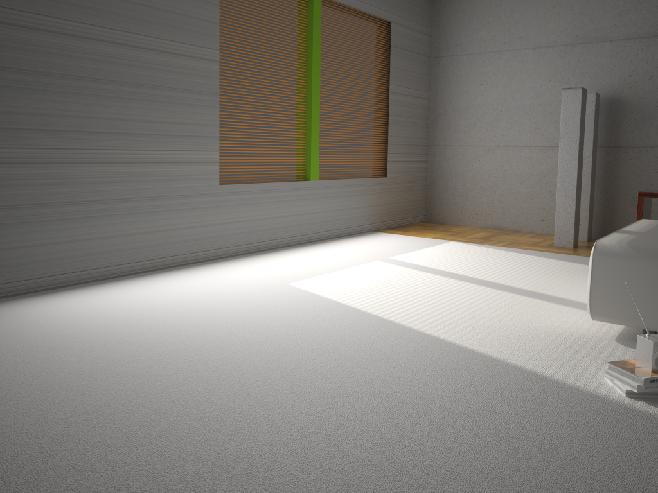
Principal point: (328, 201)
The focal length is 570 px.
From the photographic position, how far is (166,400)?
2.20 metres

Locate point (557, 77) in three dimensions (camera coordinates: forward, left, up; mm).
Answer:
(6923, -2784, 1510)

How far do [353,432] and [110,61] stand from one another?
3.26 meters

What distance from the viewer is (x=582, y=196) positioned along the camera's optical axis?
256 inches

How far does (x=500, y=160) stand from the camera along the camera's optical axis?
7.42 meters

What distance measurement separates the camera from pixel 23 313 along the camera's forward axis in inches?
131

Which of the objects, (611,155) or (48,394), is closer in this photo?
(48,394)

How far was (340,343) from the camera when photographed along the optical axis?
9.54ft

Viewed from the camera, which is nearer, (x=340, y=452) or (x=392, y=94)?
(x=340, y=452)

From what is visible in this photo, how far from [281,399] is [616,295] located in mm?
1885

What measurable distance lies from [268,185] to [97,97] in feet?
6.23

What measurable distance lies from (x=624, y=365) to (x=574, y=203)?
388 centimetres

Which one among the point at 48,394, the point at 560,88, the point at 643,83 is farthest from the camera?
the point at 560,88

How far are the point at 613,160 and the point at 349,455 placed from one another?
5904 millimetres

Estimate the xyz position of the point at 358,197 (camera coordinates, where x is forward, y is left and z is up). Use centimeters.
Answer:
(675, -35, 4)

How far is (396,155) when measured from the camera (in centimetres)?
737

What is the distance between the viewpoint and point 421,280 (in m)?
4.36

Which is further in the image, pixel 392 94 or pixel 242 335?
pixel 392 94

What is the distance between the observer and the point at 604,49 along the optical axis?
6582 millimetres

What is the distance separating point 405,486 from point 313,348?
3.93 feet

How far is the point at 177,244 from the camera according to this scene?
4.70m

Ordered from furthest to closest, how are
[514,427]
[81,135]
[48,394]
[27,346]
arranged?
[81,135], [27,346], [48,394], [514,427]

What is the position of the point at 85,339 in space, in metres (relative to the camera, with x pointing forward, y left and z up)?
(2.89, 1.24, -0.71)
